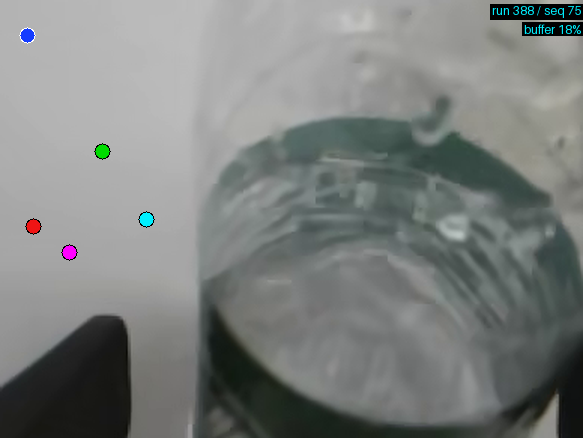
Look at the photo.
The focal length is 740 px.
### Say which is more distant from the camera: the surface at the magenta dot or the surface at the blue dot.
surface at the blue dot

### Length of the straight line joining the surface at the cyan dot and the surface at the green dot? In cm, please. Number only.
2.9

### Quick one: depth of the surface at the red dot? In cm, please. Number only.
19.9

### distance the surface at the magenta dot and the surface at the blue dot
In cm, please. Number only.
9.8

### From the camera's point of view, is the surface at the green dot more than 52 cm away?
no

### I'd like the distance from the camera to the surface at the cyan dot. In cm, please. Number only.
20.8

